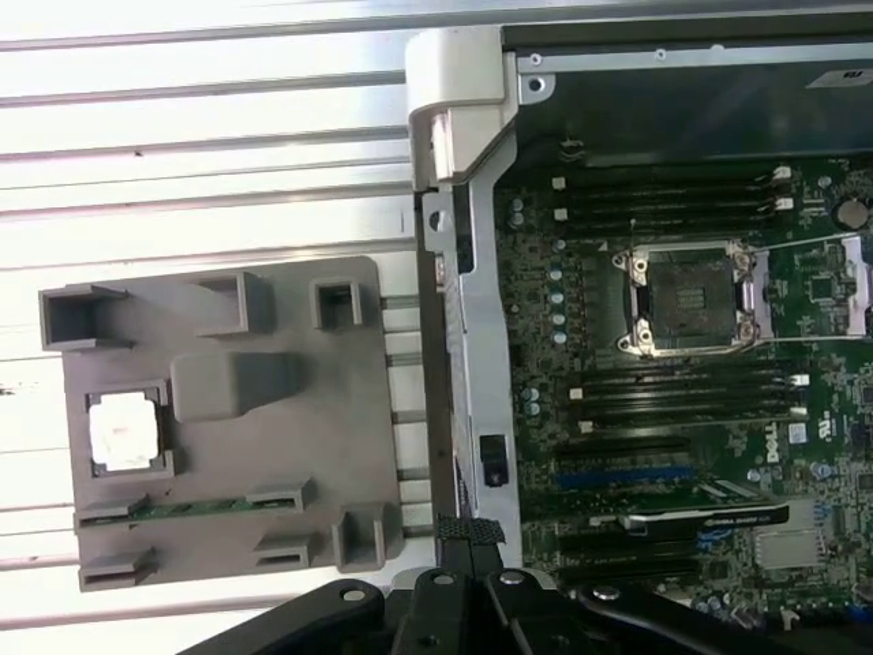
> How far is it from the tray @ (x=273, y=464) over to the cpu @ (x=126, y=433)? Round it.
10 cm
> Measured side to side, is the cpu larger than 8 cm?
no
> How far from the camera would you say the cpu is? Round it.
35 cm
